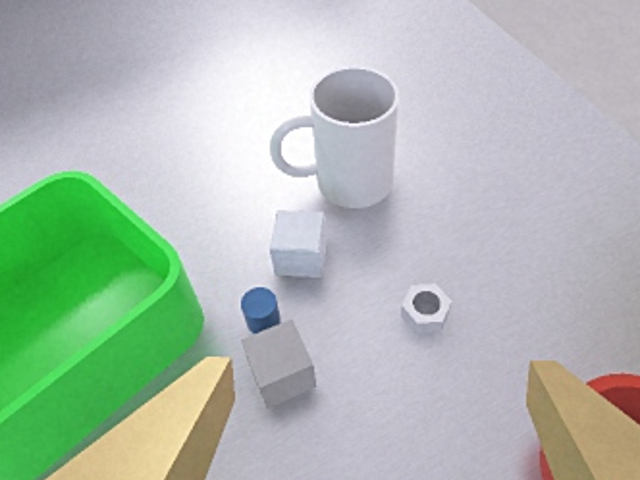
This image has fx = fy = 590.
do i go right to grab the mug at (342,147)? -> No
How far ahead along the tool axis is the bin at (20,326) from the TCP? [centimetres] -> 23.9 cm from the fingertips.
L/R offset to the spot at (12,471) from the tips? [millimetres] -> 220 mm to the left.
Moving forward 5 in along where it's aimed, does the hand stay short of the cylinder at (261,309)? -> Yes
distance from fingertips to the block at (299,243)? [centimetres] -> About 27.6 cm straight-line.
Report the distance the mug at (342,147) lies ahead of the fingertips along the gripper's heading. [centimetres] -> 30.1 cm or so.
